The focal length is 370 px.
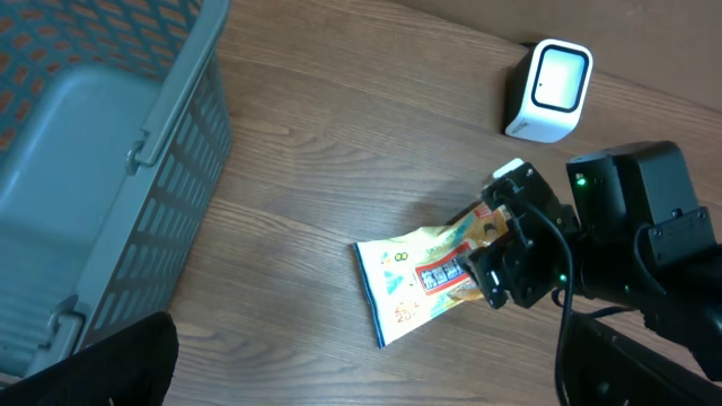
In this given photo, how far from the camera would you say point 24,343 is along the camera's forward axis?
1.365ft

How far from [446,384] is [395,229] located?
21.7 cm

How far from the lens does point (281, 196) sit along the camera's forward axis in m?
0.502

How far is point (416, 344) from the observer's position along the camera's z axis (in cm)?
49.2

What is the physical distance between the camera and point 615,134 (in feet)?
1.950

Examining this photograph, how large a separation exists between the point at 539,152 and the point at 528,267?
0.283 metres

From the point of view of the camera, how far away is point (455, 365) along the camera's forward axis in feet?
1.620

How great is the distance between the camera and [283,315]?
0.476 m

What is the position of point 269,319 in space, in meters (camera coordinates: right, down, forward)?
(-0.121, 0.149, 0.473)

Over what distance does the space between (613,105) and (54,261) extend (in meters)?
0.838

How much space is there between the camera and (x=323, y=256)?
19.50 inches

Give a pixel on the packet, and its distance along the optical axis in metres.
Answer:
(416, 276), 0.470 metres

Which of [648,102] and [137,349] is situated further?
[648,102]

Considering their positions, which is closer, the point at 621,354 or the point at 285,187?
the point at 621,354

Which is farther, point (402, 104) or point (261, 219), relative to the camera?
point (402, 104)

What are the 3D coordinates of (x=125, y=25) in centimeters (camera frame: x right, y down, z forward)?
(-23.9, -18.1, 36.6)

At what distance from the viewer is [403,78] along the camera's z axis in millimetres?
560

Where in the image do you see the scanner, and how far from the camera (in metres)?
[549,90], 0.506 metres

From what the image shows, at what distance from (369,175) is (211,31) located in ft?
1.009
